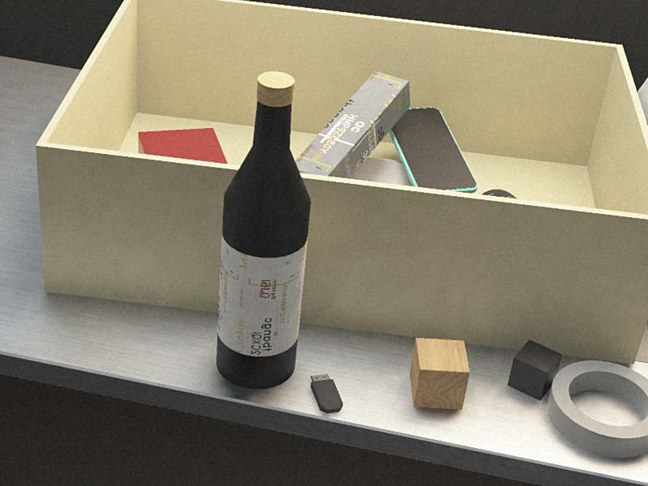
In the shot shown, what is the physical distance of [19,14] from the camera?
180.6 cm

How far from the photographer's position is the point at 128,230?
3.670 ft

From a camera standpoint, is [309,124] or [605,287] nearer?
[605,287]

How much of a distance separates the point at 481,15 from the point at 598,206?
16.17 inches

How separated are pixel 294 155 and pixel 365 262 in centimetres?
35.5

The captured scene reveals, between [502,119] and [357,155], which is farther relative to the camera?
[502,119]

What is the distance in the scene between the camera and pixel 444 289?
112.5cm

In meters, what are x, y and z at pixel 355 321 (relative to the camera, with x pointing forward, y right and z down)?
(1.156, 0.032, 0.079)

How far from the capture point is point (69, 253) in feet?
3.739

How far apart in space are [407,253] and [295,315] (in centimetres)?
13.3

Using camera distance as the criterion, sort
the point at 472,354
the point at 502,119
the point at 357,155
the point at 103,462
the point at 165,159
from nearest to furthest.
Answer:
the point at 165,159 → the point at 472,354 → the point at 357,155 → the point at 502,119 → the point at 103,462

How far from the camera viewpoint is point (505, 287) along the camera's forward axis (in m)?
1.118

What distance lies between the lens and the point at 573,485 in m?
1.034

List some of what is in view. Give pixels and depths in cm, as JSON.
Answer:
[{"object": "plug", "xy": [326, 394], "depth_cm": 106.6}, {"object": "cube", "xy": [534, 369], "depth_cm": 108.4}]

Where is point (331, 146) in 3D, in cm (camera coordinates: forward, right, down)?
(128.1, 0.9, -10.8)

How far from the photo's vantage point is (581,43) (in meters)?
1.388

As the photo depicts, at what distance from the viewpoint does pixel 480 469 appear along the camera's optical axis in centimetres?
104.6

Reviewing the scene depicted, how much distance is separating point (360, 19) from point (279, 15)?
0.099 metres
